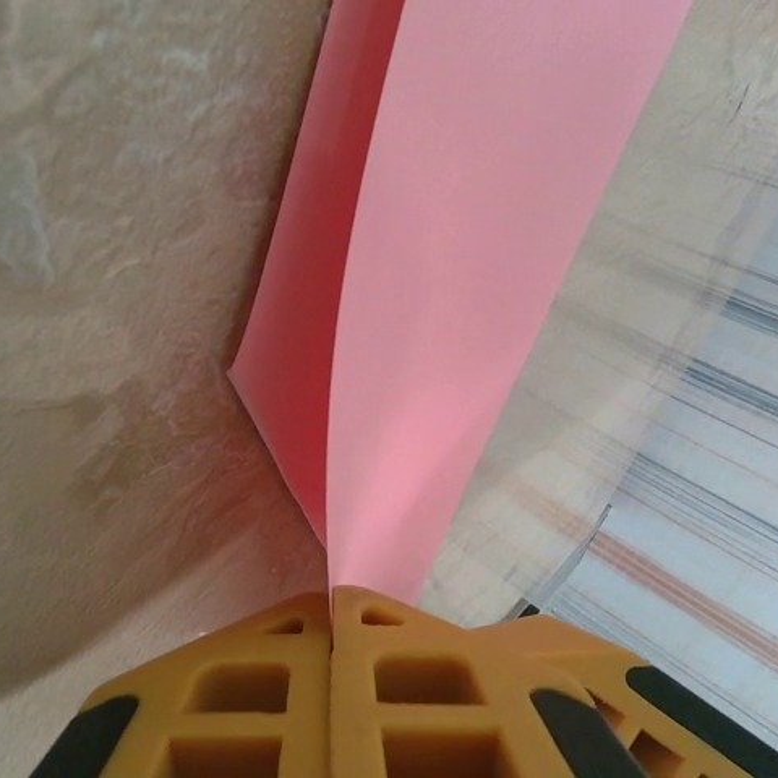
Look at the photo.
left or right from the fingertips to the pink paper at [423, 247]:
Right.
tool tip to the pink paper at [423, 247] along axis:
2.6 cm.
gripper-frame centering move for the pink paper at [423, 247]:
Right: 1.4 cm, then up: 4.9 cm.
